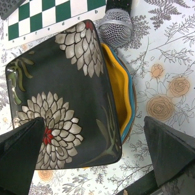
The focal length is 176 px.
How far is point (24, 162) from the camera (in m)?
0.110
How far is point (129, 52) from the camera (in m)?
0.284
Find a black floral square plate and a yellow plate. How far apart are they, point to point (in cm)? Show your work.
Black floral square plate: at (63, 102), depth ≈ 27.1 cm
Yellow plate: at (120, 87), depth ≈ 23.3 cm
Offset across the image ≈ 8.4 cm
Depth offset = 27.1 − 23.3 = 3.8 cm
Straight-line distance = √(offset across the image² + depth offset²) = √(8.4² + 3.8²) = 9.2 cm
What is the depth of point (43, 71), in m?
0.290
